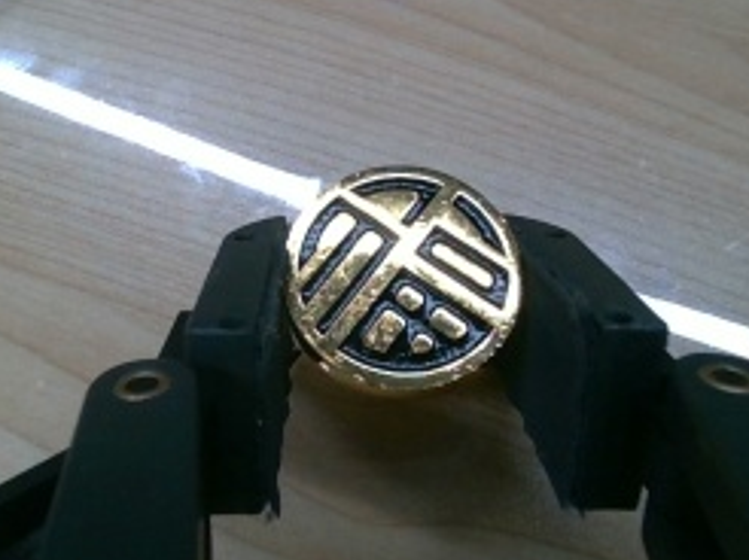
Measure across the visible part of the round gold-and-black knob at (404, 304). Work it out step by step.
Actual size ~ 3.0 cm
Opposite edges: (404, 168), (404, 391)
Apparent size = 391 - 168 = 223 px
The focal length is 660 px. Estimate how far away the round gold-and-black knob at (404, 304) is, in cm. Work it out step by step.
Distance from the camera = focal length * actual size / apparent size = 660 * 3.0 / 223 = 8.9 cm
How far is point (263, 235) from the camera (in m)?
0.093
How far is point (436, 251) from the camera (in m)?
0.089
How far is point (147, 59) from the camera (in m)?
0.144
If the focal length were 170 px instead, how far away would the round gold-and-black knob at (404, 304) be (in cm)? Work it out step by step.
Distance from the camera = focal length * actual size / apparent size = 170 * 3.0 / 223 = 2.3 cm
